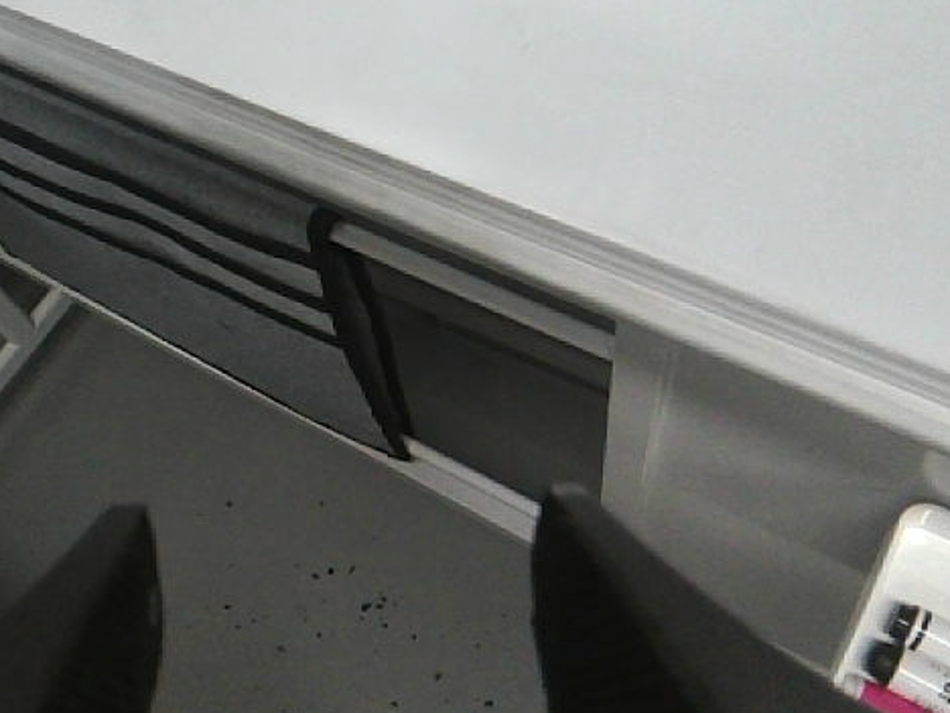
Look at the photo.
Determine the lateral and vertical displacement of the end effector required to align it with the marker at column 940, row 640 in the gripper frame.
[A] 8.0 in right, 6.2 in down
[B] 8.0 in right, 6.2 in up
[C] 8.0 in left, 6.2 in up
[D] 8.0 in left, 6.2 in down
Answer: [A] 8.0 in right, 6.2 in down
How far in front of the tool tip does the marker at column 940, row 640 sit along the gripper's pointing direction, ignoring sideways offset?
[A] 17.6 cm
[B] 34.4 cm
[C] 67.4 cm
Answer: [A] 17.6 cm
